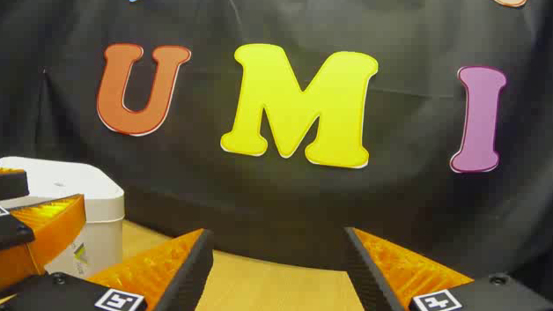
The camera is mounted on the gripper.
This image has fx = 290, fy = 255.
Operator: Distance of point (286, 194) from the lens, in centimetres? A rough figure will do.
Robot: around 67 cm
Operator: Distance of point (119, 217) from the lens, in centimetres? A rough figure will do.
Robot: around 37 cm
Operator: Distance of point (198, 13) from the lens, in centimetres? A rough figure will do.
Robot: around 72 cm
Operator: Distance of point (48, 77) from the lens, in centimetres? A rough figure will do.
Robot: around 80 cm
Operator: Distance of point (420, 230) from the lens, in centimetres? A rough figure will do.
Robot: around 63 cm
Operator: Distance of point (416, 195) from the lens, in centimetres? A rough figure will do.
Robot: around 61 cm
